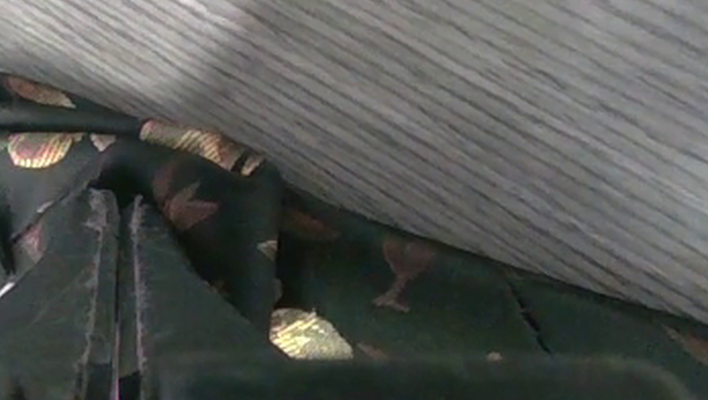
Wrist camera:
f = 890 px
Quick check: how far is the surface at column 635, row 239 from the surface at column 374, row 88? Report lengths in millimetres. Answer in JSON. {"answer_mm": 39}
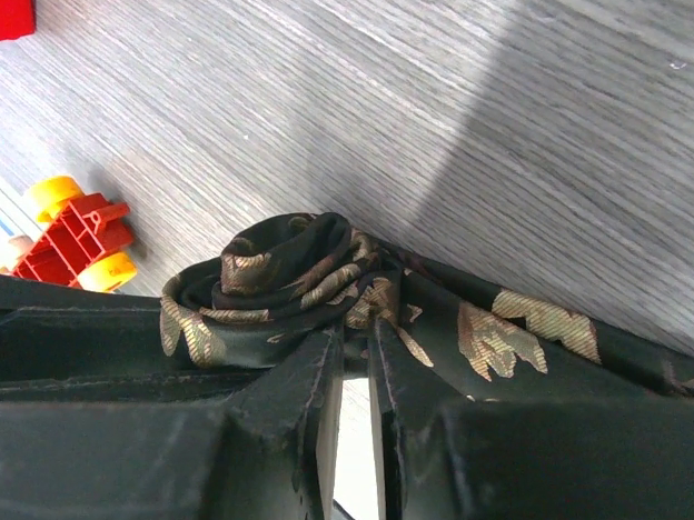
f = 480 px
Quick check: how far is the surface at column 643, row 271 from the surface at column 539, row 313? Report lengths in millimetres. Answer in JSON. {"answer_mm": 26}
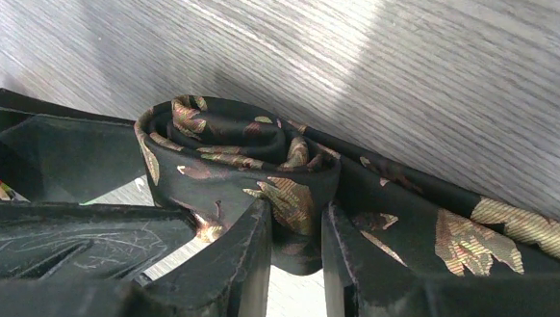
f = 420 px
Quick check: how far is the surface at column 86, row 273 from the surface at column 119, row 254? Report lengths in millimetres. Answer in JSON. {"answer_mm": 13}
